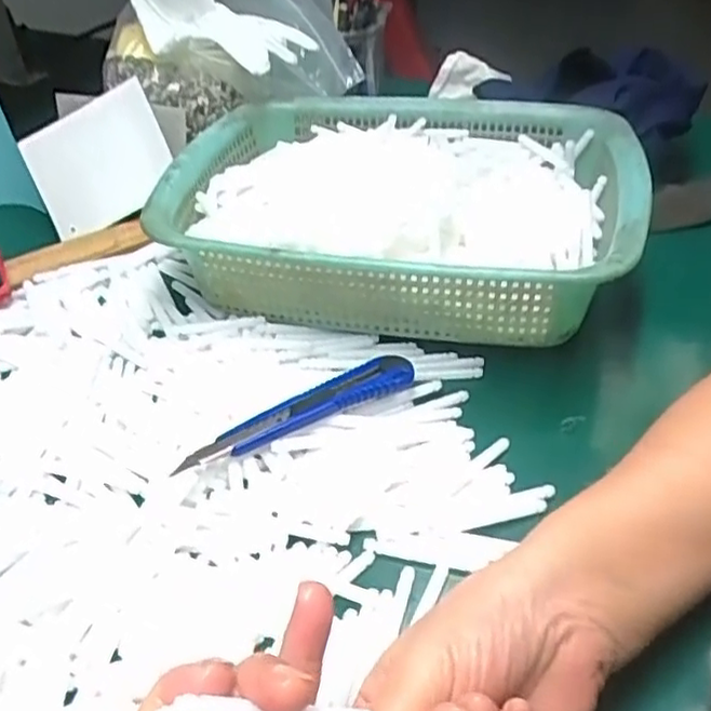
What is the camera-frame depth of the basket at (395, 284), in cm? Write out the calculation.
Edge pixels: (144, 204), (646, 236)
True span across the line of sight ~ 34.6 cm
Span in pixels = sqrt((646 - 144)**2 + (236 - 204)**2) = 503 px
Focal length ~ 710 px
Depth = focal length * true span / span in pixels = 710 * 34.6 / 503 = 48.8 cm
